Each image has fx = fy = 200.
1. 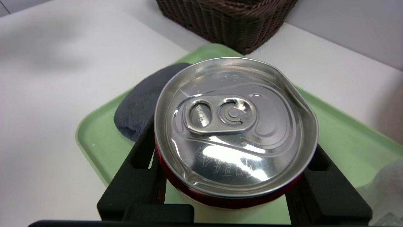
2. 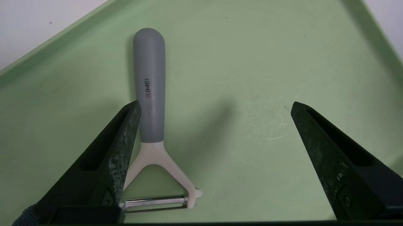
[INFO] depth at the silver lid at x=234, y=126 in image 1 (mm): 87
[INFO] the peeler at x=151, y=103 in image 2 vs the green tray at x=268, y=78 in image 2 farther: green tray
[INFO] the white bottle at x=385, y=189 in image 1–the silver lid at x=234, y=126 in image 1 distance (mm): 108
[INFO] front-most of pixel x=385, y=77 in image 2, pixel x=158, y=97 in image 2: pixel x=158, y=97 in image 2
